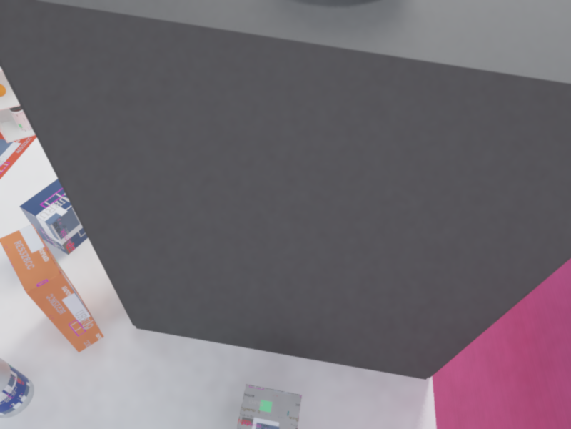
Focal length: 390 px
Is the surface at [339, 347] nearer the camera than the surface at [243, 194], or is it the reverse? surface at [243, 194]
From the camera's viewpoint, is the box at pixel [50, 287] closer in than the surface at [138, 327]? Yes
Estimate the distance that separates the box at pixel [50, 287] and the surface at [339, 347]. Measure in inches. 13.9
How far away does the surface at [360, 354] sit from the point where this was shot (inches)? 20.8
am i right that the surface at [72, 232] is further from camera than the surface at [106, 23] Yes
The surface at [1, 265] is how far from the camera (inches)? 24.4
